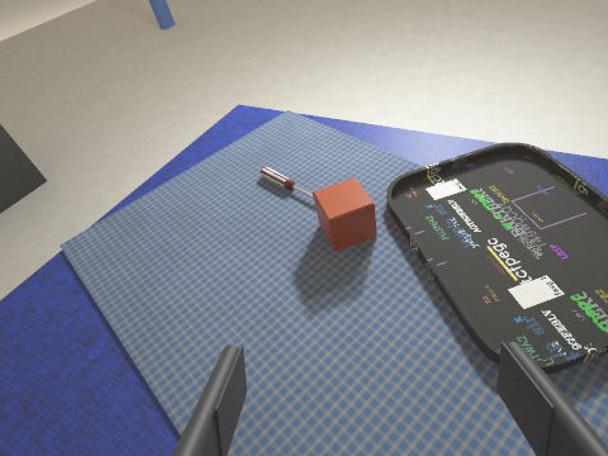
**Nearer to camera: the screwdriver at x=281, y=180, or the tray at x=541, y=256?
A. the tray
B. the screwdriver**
A. the tray

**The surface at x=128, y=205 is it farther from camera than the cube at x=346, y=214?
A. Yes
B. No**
A. Yes

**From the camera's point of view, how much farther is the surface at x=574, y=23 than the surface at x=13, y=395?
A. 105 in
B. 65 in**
B. 65 in

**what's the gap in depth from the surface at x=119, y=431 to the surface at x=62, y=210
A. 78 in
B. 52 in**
B. 52 in

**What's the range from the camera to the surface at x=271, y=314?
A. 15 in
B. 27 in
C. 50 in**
A. 15 in

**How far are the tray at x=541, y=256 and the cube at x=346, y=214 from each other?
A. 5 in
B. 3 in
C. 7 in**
C. 7 in

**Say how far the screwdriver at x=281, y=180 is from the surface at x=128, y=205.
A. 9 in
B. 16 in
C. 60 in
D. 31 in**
A. 9 in

